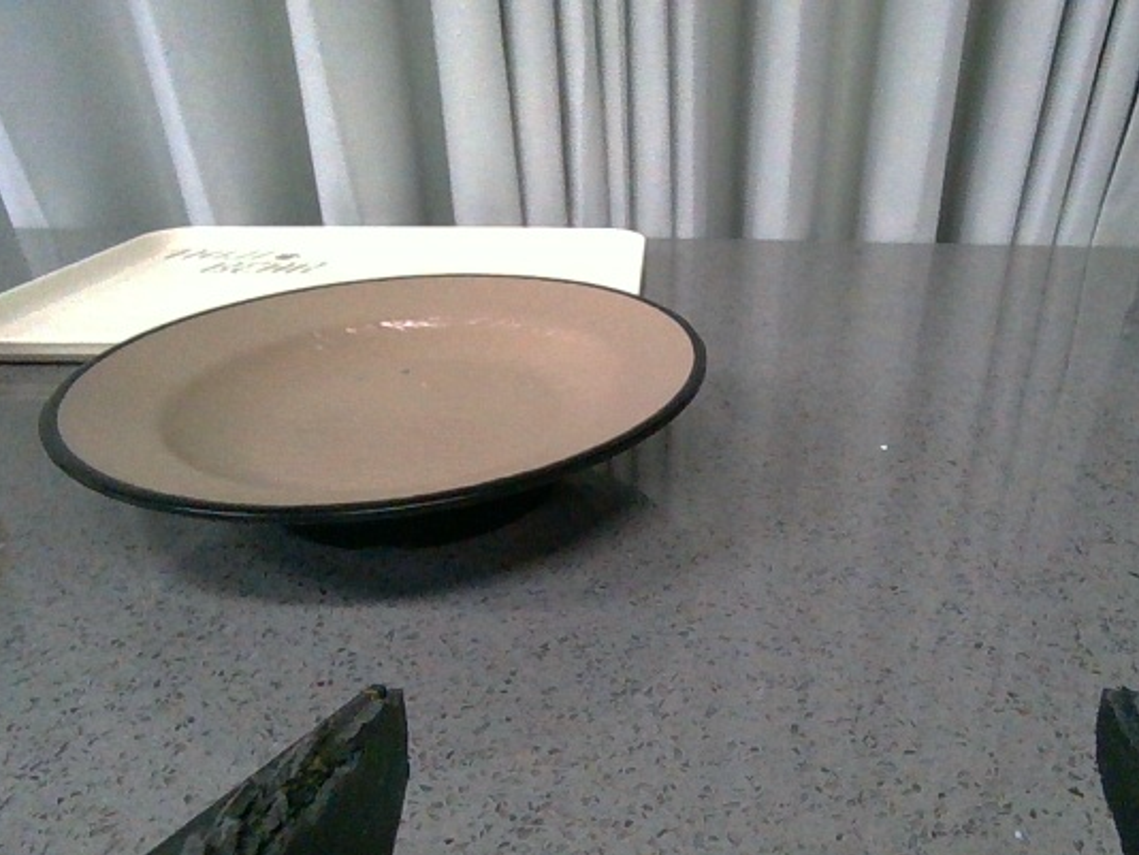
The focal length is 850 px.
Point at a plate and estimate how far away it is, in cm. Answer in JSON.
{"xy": [361, 399], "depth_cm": 35.0}
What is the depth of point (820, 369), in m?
0.441
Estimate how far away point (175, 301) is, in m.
0.537
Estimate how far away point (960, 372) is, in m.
0.442
